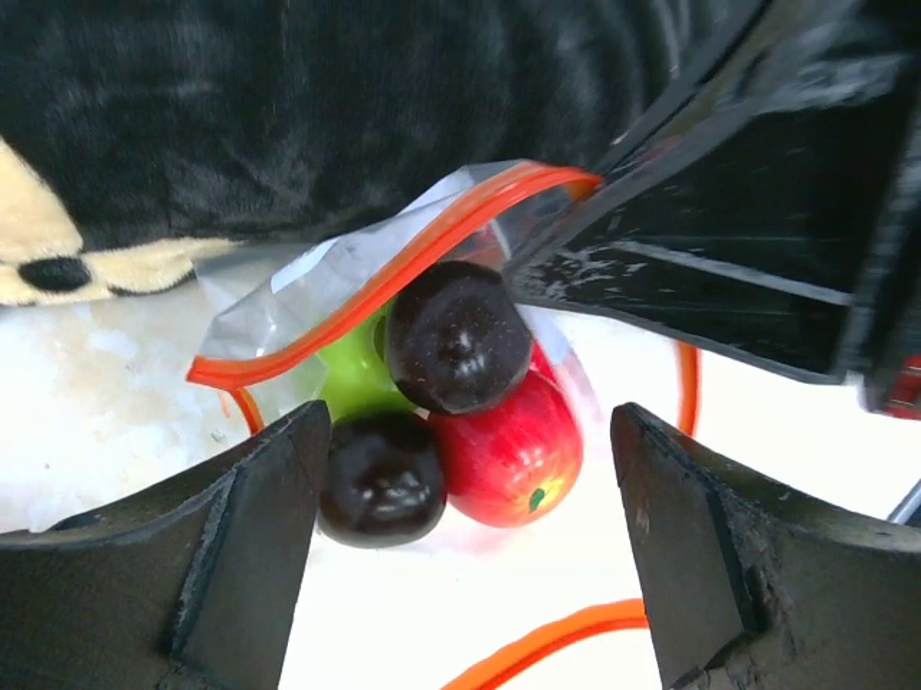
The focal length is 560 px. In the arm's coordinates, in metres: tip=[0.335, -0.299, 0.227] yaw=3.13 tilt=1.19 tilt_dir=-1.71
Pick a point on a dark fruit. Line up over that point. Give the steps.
Dark fruit: at (384, 495)
Where the gripper would land: (402, 457)
Gap right in the picture ≈ -0.007 m
Gap up in the picture ≈ -0.016 m
Picture right, in the arm's axes = (cos(yaw), sin(yaw)) = (cos(3.13), sin(3.13)) = (-1.000, 0.012)
Picture up, in the arm's axes = (-sin(yaw), cos(yaw)) = (-0.012, -1.000)
Move = gap right * picture right + gap up * picture up = -0.007 * (-1.000, 0.012) + (-0.016) * (-0.012, -1.000) = (0.007, 0.016) m
New position = tip + move = (0.335, -0.299) + (0.007, 0.016) = (0.342, -0.283) m
Length of the move = sqrt(0.007^2 + 0.016^2) = 0.017 m
Lined up already (within 0.02 m)? 0.017 < 0.02, so yes
